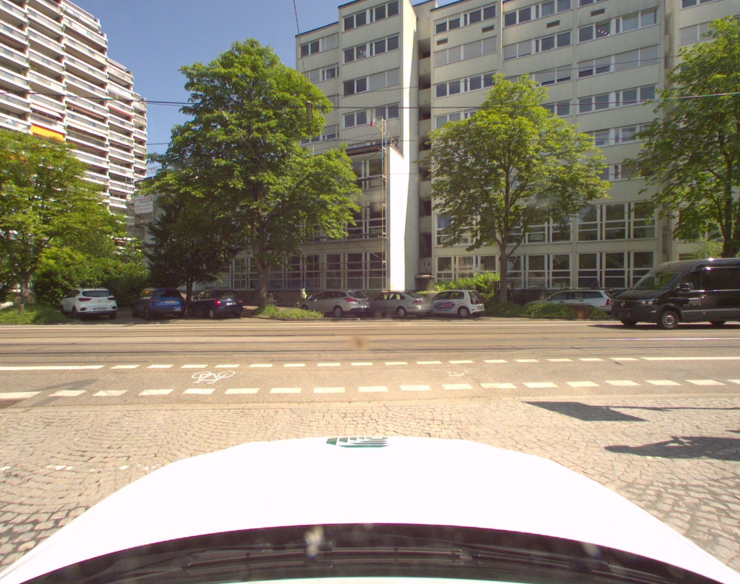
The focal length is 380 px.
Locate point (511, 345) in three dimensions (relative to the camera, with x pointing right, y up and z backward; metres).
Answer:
(3.75, -1.41, -10.34)

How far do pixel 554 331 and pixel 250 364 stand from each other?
414 inches

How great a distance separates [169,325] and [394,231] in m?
17.6

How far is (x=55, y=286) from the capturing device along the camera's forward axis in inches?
938

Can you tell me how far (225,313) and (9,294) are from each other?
62.0 feet

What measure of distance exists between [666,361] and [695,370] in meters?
0.72

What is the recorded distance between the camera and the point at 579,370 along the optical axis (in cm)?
743

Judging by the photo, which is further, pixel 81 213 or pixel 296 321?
pixel 81 213

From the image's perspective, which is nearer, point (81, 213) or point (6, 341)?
point (6, 341)

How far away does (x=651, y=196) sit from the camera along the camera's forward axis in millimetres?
29218

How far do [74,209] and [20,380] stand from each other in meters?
17.7

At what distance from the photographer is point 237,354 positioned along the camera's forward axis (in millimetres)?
8977

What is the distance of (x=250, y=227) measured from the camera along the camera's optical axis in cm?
2277

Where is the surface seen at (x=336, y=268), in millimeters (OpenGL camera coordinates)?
(-2843, 1949, -31791)

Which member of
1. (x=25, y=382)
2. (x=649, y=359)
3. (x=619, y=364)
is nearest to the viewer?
(x=25, y=382)

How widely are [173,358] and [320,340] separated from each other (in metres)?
3.99

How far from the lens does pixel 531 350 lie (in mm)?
9546

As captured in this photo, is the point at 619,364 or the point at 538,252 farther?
the point at 538,252

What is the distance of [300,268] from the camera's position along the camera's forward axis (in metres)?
30.7

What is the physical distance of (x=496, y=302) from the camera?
26048mm

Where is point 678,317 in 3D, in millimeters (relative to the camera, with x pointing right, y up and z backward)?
(10852, -878, -13993)

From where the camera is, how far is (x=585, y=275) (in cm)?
3102

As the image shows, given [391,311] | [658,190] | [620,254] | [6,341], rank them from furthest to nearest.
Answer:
[620,254] > [658,190] > [391,311] > [6,341]
